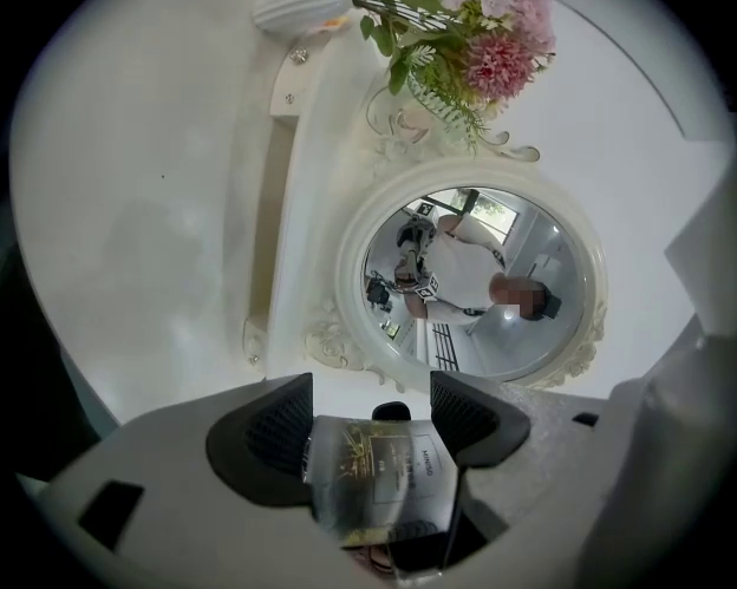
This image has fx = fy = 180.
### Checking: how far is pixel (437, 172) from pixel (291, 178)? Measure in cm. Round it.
22

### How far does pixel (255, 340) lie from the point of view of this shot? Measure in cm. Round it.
34

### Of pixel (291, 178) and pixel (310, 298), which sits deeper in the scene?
pixel (310, 298)

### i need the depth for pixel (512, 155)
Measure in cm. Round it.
19

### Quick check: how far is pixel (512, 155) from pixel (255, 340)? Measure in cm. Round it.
58

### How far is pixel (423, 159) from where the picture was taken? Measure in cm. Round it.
23

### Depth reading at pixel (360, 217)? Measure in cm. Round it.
29

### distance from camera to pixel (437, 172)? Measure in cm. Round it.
24

